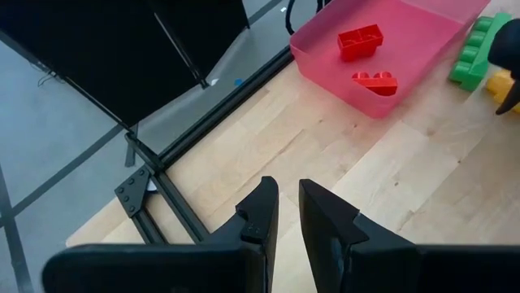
**Looking at the picture, what's the actual width of the red block at (x=360, y=41)? Report lengths in mm. Tell me briefly.**
Approximately 45 mm.

**Can you tell me whether the green block at (x=468, y=72) or the red block at (x=360, y=41) is closer to the camera? Answer in a sentence.**
It looks like the green block is nearer.

**How far off is the yellow block at (x=500, y=81) from whoever took this picture? Report lengths in mm. Tell me briefly.**
Close to 351 mm.

